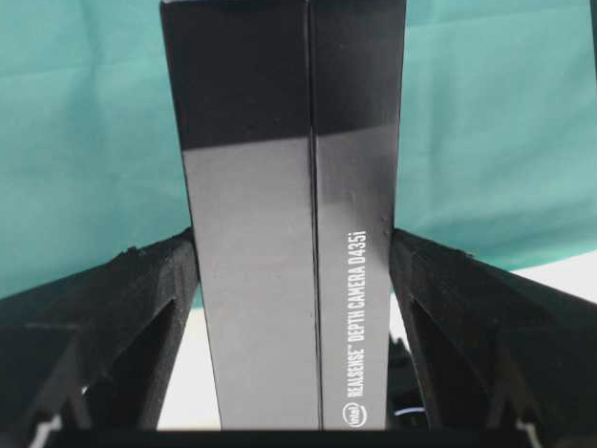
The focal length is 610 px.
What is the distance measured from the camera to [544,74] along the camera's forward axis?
1.677ft

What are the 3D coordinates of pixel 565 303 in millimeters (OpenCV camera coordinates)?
(45, 13, 103)

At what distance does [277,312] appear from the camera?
0.164 m

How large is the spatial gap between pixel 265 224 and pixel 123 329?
50 mm

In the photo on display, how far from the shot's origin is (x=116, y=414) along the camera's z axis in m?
0.124

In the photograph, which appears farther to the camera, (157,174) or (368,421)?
(157,174)

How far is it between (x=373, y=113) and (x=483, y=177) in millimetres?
439

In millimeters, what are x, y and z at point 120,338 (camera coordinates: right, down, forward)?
(-33, 21, 113)

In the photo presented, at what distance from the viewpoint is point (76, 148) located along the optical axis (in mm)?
471

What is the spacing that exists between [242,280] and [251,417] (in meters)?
0.046

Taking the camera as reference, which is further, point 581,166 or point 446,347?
point 581,166

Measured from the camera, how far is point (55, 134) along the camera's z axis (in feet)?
1.521

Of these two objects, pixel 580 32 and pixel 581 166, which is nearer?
pixel 580 32

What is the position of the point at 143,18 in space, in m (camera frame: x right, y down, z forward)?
(-0.111, -0.148, 0.433)

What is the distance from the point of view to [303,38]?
132 mm

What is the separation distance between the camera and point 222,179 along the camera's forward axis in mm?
145

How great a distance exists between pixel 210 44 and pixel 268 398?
0.101m

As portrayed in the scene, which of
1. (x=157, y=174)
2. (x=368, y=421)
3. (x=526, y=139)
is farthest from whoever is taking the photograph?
(x=526, y=139)

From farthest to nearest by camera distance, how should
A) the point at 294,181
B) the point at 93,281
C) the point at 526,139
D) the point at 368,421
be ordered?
the point at 526,139
the point at 368,421
the point at 294,181
the point at 93,281

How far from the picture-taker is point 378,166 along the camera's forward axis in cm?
14.8

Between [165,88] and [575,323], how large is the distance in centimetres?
41.1

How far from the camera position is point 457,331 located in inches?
4.35
